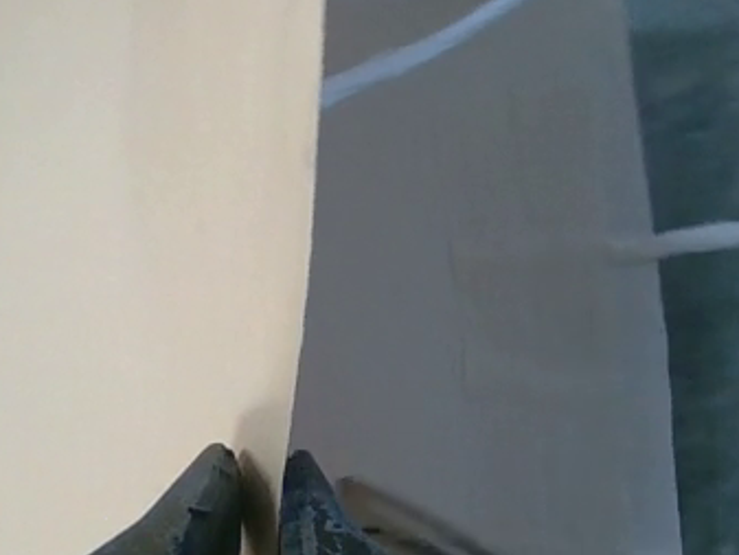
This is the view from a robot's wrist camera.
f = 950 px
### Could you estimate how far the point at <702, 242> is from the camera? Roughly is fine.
The point at <702, 242> has a depth from the camera of 10 in.

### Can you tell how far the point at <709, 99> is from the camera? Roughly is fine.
The camera's distance to the point at <709, 99> comes out to 10 in.

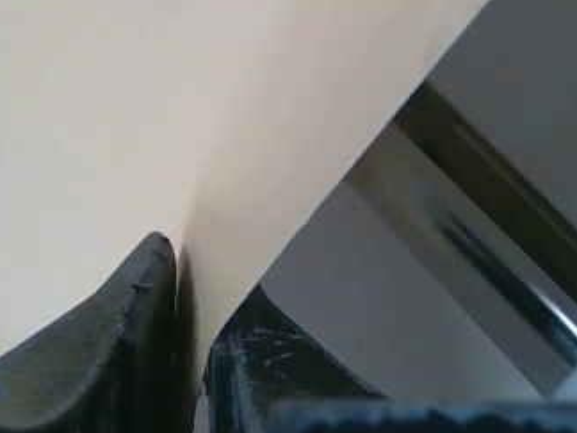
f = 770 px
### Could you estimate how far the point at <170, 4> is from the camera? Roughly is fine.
The point at <170, 4> has a depth from the camera of 6 in.

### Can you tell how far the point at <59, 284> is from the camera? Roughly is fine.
The camera's distance to the point at <59, 284> comes out to 7 in.

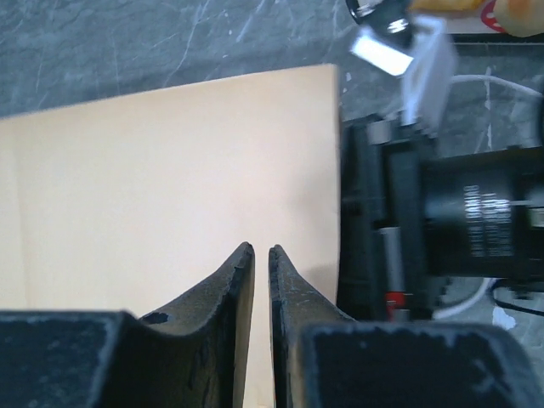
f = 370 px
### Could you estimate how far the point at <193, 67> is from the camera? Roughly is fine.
The point at <193, 67> has a depth from the camera of 13 in.

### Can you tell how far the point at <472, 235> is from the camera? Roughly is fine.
The camera's distance to the point at <472, 235> comes out to 6 in.

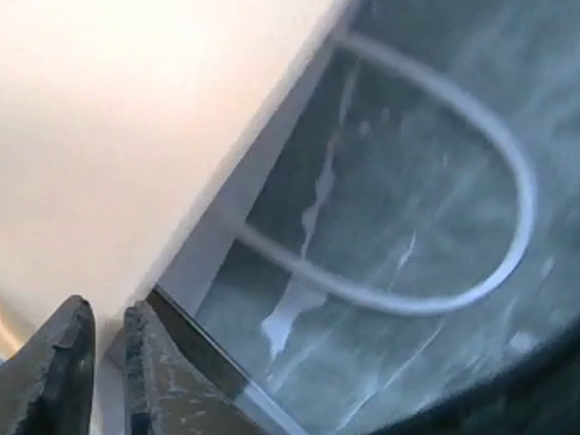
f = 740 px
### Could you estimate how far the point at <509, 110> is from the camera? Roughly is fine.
The point at <509, 110> has a depth from the camera of 11 in.

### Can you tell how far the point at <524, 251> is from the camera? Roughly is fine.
The camera's distance to the point at <524, 251> comes out to 11 in.

